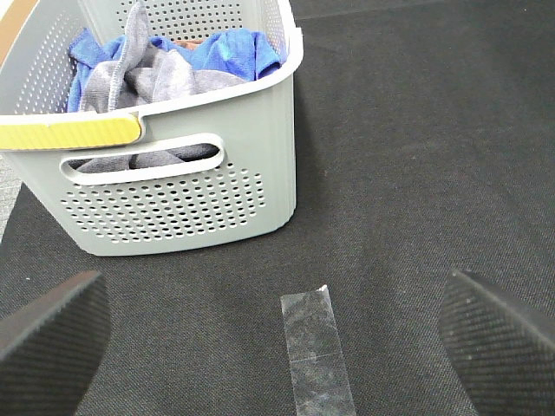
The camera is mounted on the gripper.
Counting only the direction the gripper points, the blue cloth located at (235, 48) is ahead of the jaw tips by 43.5 centimeters.
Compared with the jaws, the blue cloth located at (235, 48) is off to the left.
